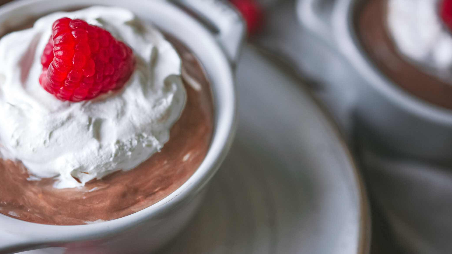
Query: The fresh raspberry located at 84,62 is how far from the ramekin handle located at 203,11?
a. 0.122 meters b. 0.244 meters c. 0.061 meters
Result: c. 0.061 meters
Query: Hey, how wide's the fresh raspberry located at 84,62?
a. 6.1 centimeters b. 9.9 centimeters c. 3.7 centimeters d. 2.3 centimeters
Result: d. 2.3 centimeters
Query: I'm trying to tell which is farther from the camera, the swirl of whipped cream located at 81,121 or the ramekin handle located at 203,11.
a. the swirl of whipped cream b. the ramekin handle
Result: b. the ramekin handle
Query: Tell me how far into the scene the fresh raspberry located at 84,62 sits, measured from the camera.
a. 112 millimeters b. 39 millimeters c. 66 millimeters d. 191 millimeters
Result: d. 191 millimeters
